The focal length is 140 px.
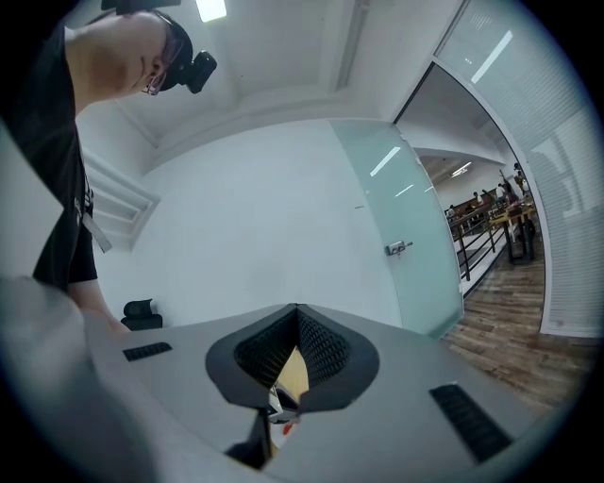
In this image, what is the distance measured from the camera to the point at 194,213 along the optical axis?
3.462 ft

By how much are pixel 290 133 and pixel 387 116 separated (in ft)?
4.130

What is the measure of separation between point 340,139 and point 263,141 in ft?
2.409

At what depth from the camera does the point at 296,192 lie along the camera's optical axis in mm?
1112

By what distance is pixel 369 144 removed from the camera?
1.179 m

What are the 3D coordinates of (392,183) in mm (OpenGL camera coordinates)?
(824, 490, -1110)

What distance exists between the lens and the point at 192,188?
1.094 metres

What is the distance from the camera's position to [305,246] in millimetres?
1041

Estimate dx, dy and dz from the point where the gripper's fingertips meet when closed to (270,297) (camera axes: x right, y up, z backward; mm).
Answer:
(-209, -376, -860)

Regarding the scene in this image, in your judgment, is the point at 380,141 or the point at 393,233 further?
the point at 380,141

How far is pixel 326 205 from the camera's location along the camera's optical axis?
1.104m

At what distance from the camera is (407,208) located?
1.067 meters

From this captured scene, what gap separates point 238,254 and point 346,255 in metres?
0.815

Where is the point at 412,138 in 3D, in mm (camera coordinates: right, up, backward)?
(1616, 1436, -1482)

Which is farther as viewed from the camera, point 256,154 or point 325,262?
point 256,154

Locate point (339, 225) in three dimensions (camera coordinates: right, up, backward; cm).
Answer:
(30.0, 9.3, -108.0)

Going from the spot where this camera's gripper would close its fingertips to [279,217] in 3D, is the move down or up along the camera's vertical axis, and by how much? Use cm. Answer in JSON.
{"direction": "up", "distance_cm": 20.9}

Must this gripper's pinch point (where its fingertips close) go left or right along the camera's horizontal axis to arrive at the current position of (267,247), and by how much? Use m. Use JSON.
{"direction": "left", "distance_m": 0.235}

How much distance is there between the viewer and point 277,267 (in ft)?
3.310

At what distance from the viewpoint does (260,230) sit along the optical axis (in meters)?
1.050

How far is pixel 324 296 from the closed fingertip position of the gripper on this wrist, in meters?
0.964

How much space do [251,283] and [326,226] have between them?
0.697 meters

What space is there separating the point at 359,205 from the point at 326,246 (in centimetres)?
45.3

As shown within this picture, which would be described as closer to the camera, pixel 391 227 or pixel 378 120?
pixel 391 227

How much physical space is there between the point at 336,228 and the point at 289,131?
1074 mm
